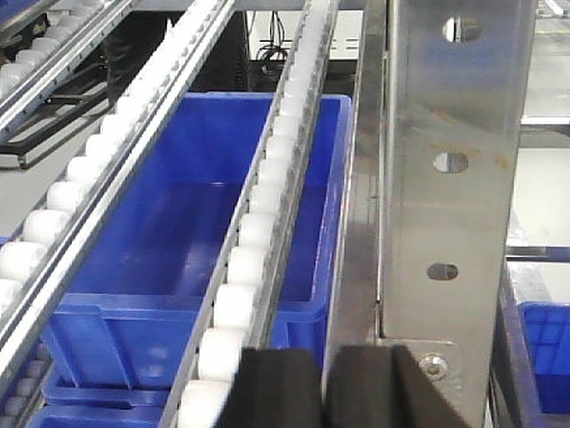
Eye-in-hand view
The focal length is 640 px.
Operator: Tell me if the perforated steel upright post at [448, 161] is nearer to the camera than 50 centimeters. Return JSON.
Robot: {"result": true}
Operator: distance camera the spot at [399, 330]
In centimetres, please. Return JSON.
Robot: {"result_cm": 29.5}
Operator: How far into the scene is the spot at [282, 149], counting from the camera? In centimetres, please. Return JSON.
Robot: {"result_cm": 50.1}
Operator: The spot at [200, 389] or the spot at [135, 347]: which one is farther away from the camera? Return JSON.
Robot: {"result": "spot at [135, 347]"}
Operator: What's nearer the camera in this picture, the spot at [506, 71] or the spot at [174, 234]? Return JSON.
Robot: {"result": "spot at [506, 71]"}
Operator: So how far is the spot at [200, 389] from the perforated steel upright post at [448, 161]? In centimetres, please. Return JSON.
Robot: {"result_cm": 15.7}
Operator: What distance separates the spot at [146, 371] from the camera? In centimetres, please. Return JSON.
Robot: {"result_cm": 77.6}
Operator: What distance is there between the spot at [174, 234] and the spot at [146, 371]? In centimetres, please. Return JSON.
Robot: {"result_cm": 30.2}
